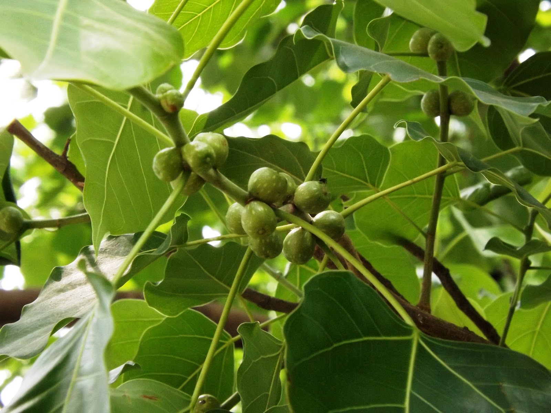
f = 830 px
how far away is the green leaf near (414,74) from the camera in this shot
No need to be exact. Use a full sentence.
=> Relative to the camera, the green leaf near (414,74) sits at a depth of 12 in.
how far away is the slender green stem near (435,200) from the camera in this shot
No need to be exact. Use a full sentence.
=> Relative to the camera, the slender green stem near (435,200) sits at a depth of 15 in.
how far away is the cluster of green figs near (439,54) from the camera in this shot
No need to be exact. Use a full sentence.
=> Relative to the camera, the cluster of green figs near (439,54) sits at a depth of 15 in.
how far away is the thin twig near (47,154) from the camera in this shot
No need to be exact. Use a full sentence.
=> Relative to the camera, the thin twig near (47,154) sits at a depth of 16 in.
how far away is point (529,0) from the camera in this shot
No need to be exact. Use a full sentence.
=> Relative to the camera, point (529,0) sits at a depth of 15 in.
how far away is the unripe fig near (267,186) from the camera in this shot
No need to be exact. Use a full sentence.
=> Relative to the camera, the unripe fig near (267,186) sits at a depth of 12 in.
